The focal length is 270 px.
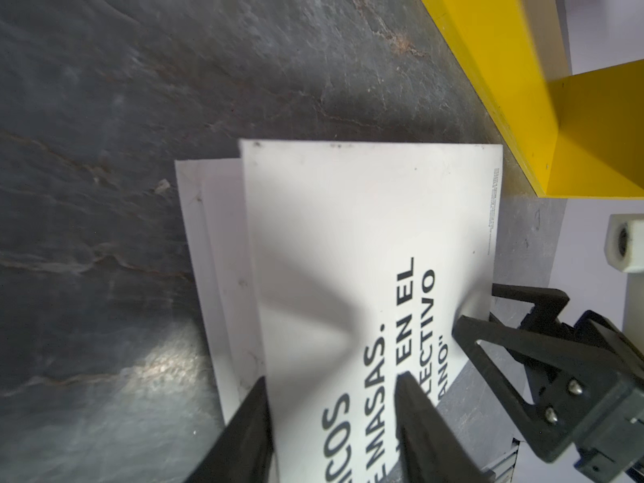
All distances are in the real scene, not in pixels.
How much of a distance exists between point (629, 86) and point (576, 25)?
17.9 cm

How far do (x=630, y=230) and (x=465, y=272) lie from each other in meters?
0.097

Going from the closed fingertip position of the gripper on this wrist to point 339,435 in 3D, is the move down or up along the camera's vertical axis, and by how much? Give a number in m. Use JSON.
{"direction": "down", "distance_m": 0.022}

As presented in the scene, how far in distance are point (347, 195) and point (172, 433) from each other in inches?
4.67

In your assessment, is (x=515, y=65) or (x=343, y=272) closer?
(x=343, y=272)

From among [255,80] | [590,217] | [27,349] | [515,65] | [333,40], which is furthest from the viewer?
[590,217]

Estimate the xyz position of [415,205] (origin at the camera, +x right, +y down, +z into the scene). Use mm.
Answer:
(44, -16, 124)

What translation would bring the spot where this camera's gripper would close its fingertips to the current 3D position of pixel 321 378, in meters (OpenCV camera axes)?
(-0.003, -0.005, 0.001)

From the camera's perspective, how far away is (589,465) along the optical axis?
145 mm

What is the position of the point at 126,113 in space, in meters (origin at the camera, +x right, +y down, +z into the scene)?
(-0.066, -0.040, 0.093)

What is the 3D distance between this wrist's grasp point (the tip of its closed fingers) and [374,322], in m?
0.033

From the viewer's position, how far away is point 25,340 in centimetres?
8.8

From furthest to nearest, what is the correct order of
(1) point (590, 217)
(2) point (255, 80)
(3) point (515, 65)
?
(1) point (590, 217) → (3) point (515, 65) → (2) point (255, 80)

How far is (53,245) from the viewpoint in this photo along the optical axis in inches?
3.46

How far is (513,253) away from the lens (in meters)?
0.410

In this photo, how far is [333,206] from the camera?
8.9 cm

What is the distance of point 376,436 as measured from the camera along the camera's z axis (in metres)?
0.128

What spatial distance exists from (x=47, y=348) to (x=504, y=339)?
21.4 centimetres

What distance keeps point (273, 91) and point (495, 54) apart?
24.4 centimetres

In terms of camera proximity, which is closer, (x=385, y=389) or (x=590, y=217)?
(x=385, y=389)

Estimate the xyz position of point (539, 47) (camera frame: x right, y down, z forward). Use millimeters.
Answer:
(273, -227, 325)

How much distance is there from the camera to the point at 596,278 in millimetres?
592

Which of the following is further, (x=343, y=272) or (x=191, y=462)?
(x=191, y=462)

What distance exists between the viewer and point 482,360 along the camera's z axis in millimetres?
172

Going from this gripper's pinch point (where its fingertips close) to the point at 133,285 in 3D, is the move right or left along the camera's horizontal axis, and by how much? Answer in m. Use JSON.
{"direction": "left", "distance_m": 0.071}

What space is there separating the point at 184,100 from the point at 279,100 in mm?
43

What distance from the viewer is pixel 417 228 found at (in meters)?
0.128
